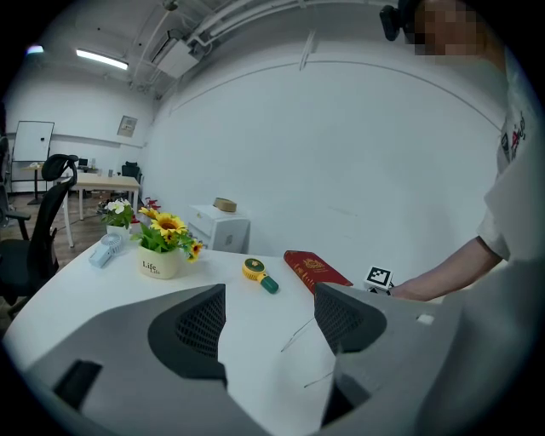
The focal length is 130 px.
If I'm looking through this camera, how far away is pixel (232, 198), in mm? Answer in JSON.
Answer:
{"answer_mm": 960}
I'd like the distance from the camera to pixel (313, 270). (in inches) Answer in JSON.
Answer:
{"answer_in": 19.2}
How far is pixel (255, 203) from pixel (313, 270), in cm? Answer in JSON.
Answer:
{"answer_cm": 56.3}
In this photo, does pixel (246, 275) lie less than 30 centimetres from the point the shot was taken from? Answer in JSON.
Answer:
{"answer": false}
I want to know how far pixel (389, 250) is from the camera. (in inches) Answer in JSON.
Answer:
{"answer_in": 20.1}
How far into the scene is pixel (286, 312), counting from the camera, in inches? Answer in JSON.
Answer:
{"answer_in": 11.9}
